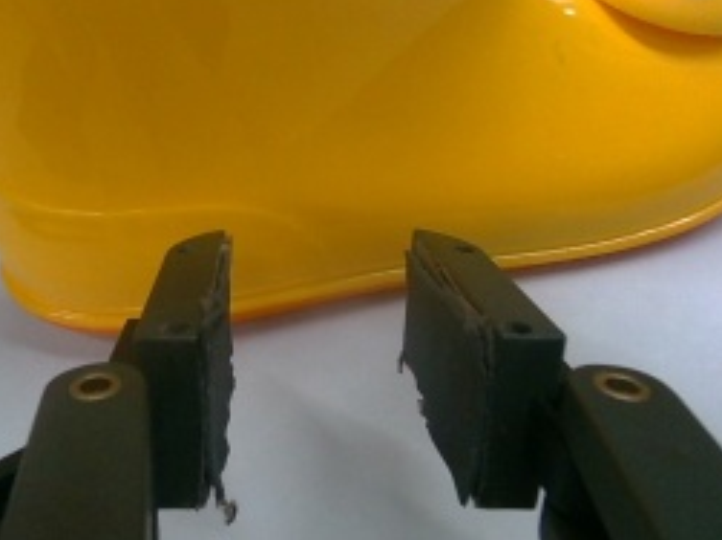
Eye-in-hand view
Let me know the depth of the spot at pixel (418, 466).
5.2 inches

Does the spot at pixel (585, 12) sit beyond the 14 inches mark from the camera?
no

what depth is the spot at pixel (205, 251) at
3.7 inches

Not the pixel distance, the real one: how far is the spot at pixel (418, 466) from the spot at pixel (539, 265)?
2.4 inches

distance from camera to the spot at pixel (524, 478)?
3.1 inches

5 inches: is the spot at pixel (84, 420) farther than that from the camera?
no

